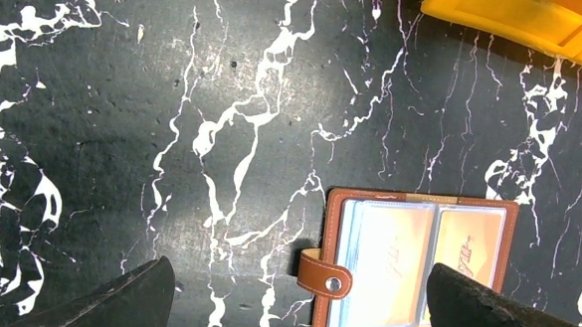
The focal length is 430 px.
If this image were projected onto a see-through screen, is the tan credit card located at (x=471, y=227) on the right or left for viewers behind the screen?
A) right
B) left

B

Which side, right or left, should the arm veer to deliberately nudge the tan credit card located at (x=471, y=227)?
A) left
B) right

B

